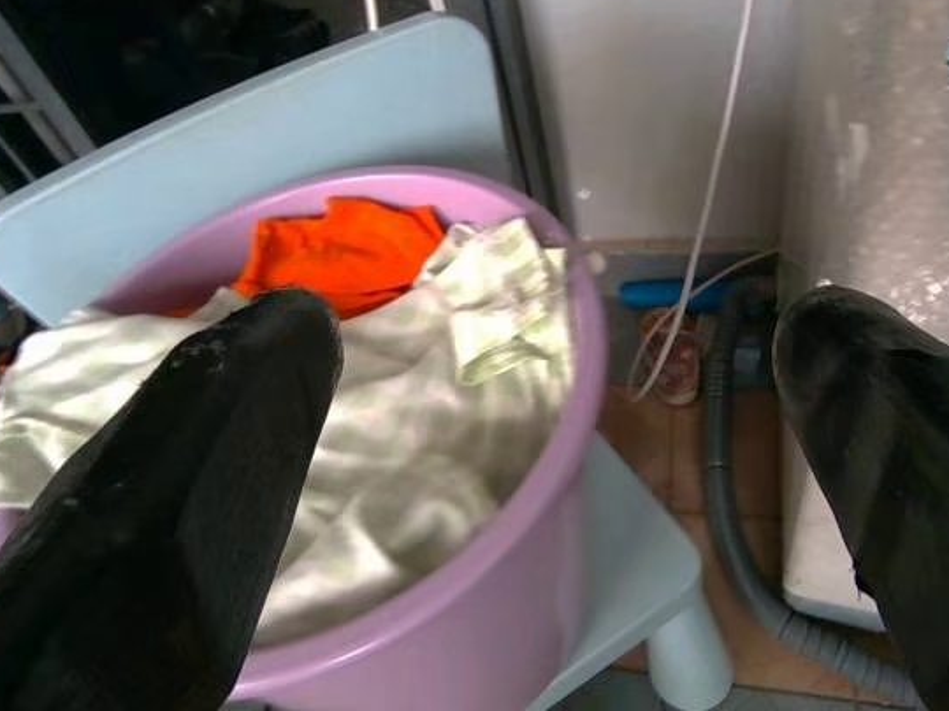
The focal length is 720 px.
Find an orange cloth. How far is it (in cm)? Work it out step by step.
Pixel: (361, 253)
Opposite edges: (252, 245), (421, 268)
Size in pixels = sqrt((421 - 252)^2 + (268 - 245)^2) = 171 px
True size ≈ 11.7 cm
Depth = focal length * true size / size in pixels = 720 * 11.7 / 171 = 49.3 cm
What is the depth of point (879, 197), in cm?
38.8
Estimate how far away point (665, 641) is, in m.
0.715
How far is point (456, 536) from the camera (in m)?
0.298
